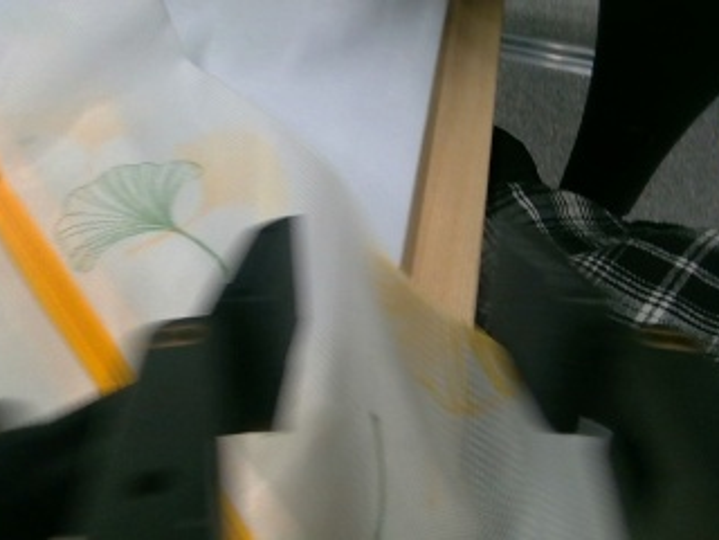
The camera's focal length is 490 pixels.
(1) How far is it from pixel [668, 381] over to pixel [423, 73], in centimetres?
Solution: 21.2
(2) the depth at the fabric near [113, 214], in centimetres?
Solution: 19.6
(3) Estimate the distance between the camera and pixel [374, 203]. Give it in centimetres.
Solution: 20.7
(4) Relative to pixel [668, 381], how far back does pixel [423, 73] sit, in centimetres?
Solution: 17.8
(5) Tell me the distance from the camera to pixel [371, 109]. Give it in centimetres.
Solution: 23.1
(6) Quick one: depth of pixel [403, 237], in centimetres?
Solution: 20.1
(7) In this picture, how far from the camera is pixel [419, 410], in centimetres?
Solution: 16.7
(8) What depth does the camera see pixel [344, 370] at, in centimetres?
Solution: 17.1
